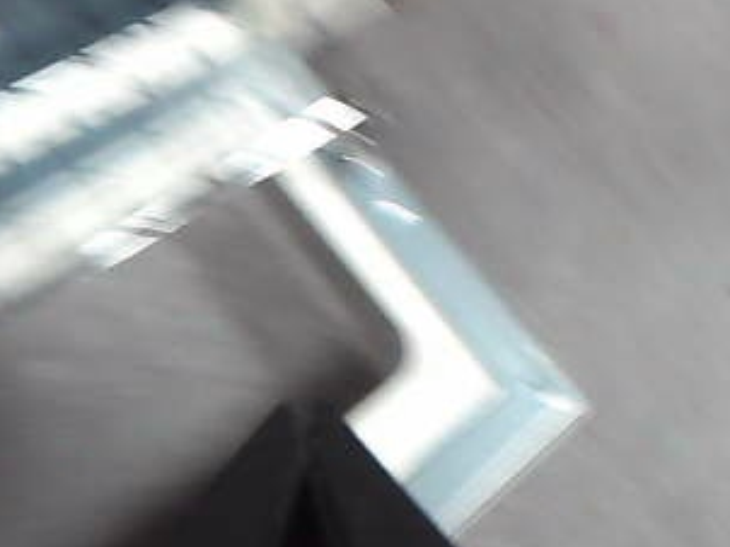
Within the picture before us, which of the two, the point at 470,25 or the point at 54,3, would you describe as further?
the point at 470,25

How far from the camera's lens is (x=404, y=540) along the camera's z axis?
9.0cm

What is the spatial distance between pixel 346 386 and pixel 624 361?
11.9 cm

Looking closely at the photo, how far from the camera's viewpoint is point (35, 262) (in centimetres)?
35.7

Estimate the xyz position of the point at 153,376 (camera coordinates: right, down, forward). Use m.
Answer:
(-0.069, 0.033, 0.360)

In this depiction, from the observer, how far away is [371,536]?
0.091 meters

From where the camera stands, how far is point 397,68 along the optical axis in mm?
453

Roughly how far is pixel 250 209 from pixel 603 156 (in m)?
0.167

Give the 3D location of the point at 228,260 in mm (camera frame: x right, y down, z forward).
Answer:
(-48, -5, 387)

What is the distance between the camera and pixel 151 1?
392mm

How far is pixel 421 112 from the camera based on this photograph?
44.9 centimetres

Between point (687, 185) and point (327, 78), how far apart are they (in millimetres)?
171

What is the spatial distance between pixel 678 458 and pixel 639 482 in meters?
0.022

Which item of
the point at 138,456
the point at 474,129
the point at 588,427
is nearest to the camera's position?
the point at 138,456

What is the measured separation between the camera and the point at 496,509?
39.2 centimetres

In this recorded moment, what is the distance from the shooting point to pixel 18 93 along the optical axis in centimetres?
35.6

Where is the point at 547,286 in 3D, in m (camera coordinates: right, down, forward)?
(0.071, 0.005, 0.438)

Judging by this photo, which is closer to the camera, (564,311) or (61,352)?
(61,352)

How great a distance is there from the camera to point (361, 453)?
0.345 ft

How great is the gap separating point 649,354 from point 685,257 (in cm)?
5.3

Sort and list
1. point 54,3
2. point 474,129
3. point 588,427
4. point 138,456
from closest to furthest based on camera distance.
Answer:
point 138,456
point 54,3
point 588,427
point 474,129

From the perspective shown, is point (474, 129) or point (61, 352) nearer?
point (61, 352)

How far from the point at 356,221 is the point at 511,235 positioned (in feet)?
0.267
